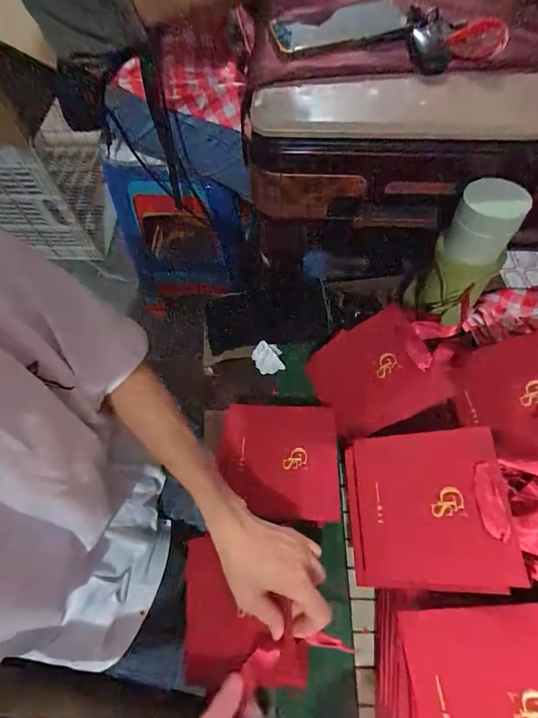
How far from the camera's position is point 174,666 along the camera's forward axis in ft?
1.568

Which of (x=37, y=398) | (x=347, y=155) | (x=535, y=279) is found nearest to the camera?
(x=37, y=398)

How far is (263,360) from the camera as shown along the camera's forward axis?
0.561 m

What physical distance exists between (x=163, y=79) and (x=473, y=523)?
0.728m

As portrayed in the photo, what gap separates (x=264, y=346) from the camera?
55.8 centimetres

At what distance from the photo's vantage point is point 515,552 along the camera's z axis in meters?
0.329

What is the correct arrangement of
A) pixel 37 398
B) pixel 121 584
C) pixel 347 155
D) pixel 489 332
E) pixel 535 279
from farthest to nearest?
pixel 535 279, pixel 489 332, pixel 121 584, pixel 347 155, pixel 37 398

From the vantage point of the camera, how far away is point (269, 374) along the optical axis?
1.837 feet

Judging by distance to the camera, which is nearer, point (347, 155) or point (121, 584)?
point (347, 155)

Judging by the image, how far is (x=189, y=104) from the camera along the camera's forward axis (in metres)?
0.639

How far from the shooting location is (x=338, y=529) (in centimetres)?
45.4

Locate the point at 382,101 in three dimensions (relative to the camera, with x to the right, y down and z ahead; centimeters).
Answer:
(12.9, -29.4, 42.5)

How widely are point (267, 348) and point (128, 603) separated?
15.33 inches

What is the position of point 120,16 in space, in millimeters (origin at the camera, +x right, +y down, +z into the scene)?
(-205, -473, 514)

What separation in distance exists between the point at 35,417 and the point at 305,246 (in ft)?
1.387

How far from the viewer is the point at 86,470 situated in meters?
0.361

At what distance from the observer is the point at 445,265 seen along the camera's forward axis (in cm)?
46.5

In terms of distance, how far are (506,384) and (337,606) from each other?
33.0 centimetres

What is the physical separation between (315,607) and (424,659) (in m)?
0.106

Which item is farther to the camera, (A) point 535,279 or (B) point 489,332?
(A) point 535,279

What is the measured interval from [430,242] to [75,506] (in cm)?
53.2

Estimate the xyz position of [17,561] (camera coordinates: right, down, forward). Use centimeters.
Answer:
(-20.4, 16.4, 30.2)

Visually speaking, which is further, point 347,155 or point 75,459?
point 347,155
